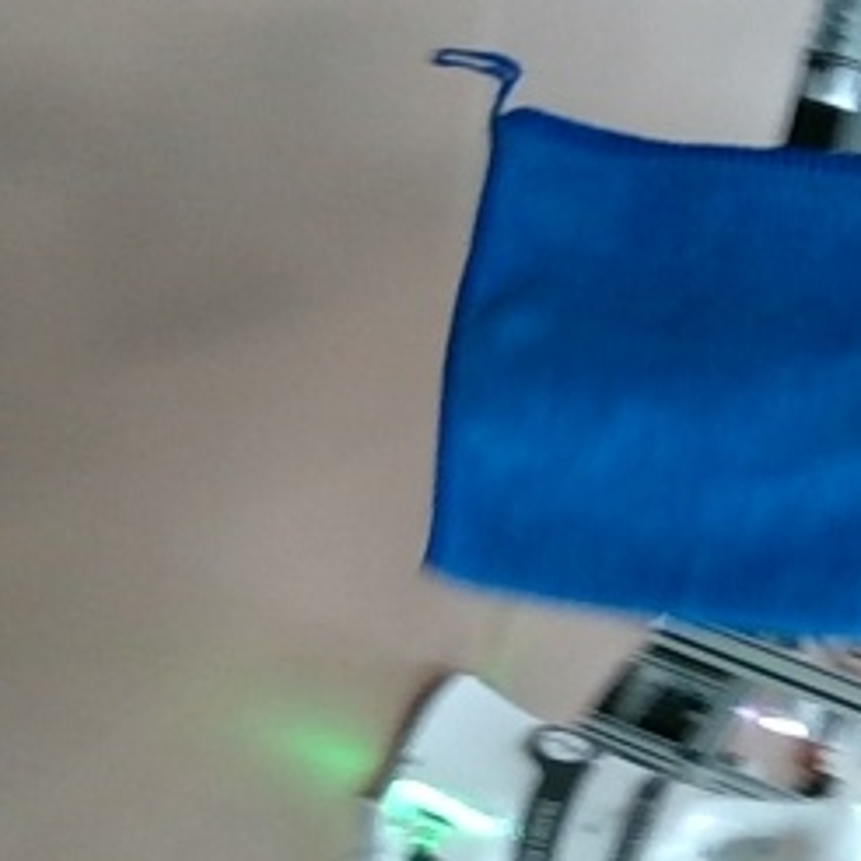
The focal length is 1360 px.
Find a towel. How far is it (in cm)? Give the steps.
Pixel: (708, 341)
Edge pixels: (638, 614), (719, 148)
Span in pixels = √((719 - 638)² + (614 - 148)²) = 473 px
True span ≈ 15.6 cm
Distance from the camera = focal length × true span / span in pixels = 1360 × 15.6 / 473 = 44.9 cm
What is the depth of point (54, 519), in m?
0.596
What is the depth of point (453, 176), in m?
0.834
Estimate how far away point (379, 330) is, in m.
0.811
